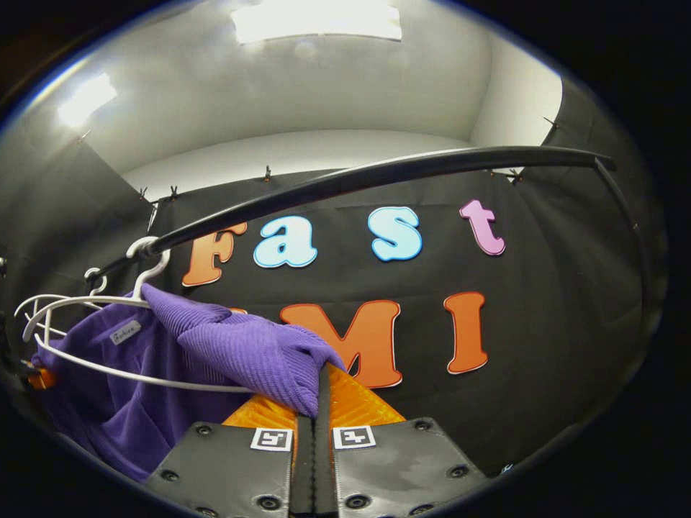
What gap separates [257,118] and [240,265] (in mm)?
1699

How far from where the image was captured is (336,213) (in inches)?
35.70

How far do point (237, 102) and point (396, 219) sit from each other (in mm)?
1762

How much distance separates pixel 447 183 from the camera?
3.255 ft

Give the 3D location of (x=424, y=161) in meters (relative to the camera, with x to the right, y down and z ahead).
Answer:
(0.054, -0.071, 0.133)

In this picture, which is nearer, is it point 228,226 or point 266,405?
point 266,405

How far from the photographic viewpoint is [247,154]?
1.66m

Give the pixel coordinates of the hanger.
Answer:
(125, 373)

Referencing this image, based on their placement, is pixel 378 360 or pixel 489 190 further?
pixel 489 190

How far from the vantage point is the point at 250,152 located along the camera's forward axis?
1666 mm

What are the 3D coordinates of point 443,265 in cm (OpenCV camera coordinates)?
(35.7, 2.3, 78.9)

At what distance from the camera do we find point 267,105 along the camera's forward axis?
1.48m

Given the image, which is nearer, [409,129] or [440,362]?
[440,362]

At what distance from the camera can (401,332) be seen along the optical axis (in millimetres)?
687

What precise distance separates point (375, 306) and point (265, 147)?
5.805 feet

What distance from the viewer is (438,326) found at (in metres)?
0.69

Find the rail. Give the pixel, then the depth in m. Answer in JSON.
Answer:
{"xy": [365, 176], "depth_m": 0.147}

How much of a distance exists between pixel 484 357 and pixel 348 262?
0.64m

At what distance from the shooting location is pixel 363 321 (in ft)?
2.30
